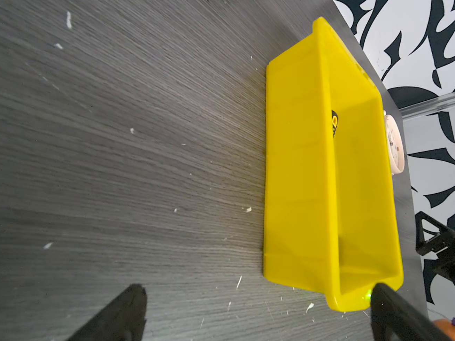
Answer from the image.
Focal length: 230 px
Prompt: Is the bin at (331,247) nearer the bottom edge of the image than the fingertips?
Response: no

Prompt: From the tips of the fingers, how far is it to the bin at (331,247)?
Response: 3.8 in

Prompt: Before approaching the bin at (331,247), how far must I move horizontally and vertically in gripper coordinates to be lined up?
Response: right: 2.4 in; down: 1.4 in

